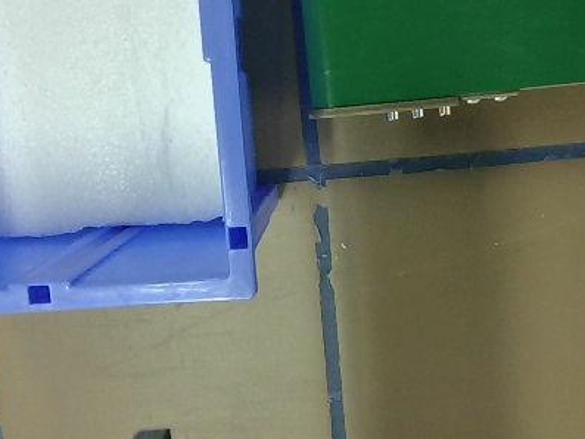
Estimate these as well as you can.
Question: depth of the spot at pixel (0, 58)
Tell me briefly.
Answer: The spot at pixel (0, 58) lies at roughly 41.0 cm from the camera.

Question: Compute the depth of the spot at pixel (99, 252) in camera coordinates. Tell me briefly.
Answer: The spot at pixel (99, 252) sits 37.8 cm from the camera.

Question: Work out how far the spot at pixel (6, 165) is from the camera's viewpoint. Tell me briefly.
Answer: In this image, the depth of the spot at pixel (6, 165) is roughly 42.1 cm.

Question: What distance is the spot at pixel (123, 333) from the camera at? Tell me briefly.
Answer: Relative to the camera, the spot at pixel (123, 333) sits at a depth of 47.3 cm.

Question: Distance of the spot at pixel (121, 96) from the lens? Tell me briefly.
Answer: The spot at pixel (121, 96) has a depth from the camera of 41.0 cm.

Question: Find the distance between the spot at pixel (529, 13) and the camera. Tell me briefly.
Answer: From the lens, the spot at pixel (529, 13) is about 34.8 cm away.

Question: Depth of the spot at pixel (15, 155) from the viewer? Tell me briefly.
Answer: Looking through the camera, the spot at pixel (15, 155) is about 42.0 cm away.

